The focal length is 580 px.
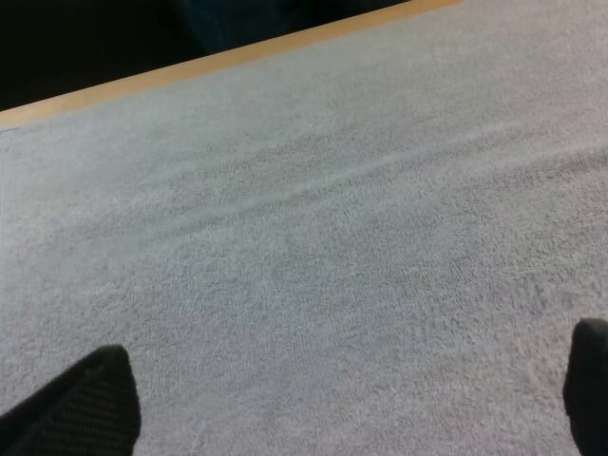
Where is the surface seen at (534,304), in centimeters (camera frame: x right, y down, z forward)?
(10.9, 3.3, 29.0)

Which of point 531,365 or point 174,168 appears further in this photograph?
point 174,168

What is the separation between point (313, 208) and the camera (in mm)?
381

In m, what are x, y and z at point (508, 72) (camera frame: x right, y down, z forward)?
(0.144, -0.124, 0.437)

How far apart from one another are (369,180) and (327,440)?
0.181 m

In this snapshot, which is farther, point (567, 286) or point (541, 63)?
point (541, 63)

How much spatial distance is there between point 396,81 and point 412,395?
0.914ft

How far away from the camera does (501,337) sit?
0.281m

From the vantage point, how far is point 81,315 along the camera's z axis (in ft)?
1.187

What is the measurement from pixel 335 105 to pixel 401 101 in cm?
5.2

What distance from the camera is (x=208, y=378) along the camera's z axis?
12.03 inches

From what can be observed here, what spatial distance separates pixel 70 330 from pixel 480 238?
25.0 centimetres

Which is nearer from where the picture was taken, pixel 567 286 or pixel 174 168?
pixel 567 286

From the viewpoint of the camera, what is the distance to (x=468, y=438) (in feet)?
0.817

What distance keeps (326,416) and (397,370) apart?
0.134 feet

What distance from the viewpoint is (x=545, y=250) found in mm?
312

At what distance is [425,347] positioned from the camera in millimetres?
286

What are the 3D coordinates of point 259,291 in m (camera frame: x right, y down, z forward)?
(-0.033, 0.031, 0.341)

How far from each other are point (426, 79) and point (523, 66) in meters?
0.072

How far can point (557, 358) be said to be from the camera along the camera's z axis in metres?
0.267

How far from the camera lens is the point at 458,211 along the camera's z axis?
34.8cm
